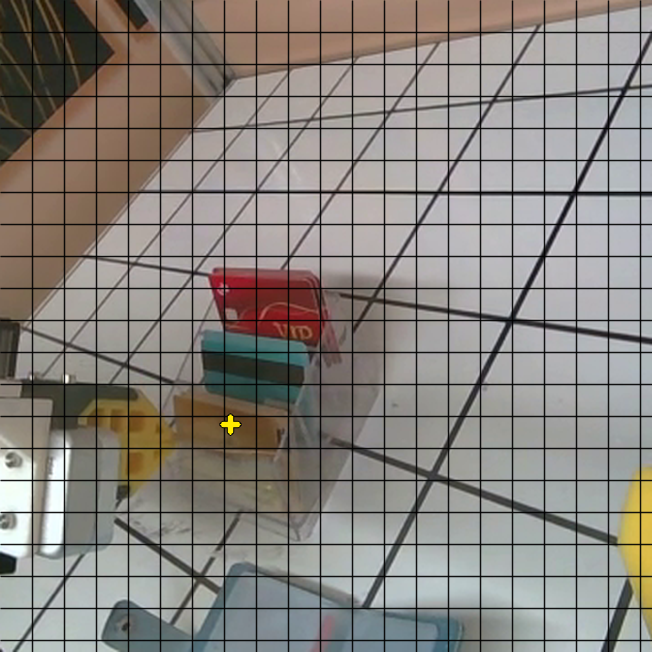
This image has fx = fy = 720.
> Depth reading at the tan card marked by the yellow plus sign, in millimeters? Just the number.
398
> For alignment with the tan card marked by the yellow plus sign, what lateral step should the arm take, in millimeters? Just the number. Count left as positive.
+14
